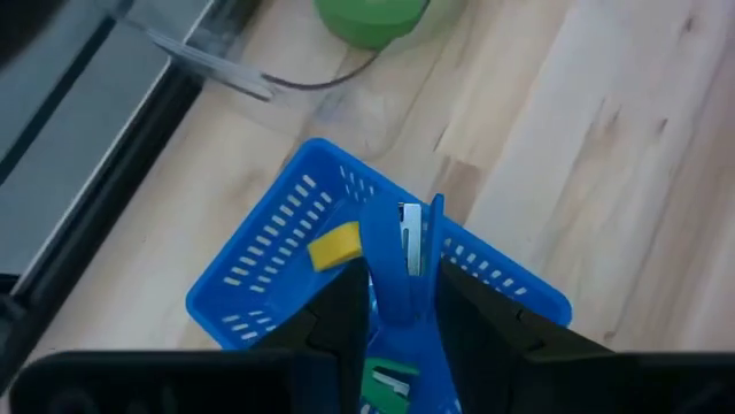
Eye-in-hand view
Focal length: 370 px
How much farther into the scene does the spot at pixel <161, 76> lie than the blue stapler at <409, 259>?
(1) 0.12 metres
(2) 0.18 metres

(2)

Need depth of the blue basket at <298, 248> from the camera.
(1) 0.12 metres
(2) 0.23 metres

(2)

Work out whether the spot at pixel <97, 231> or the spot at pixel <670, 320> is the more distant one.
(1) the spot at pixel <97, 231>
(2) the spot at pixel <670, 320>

(1)

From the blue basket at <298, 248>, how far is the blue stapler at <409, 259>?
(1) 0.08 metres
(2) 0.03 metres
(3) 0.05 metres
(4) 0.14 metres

(4)

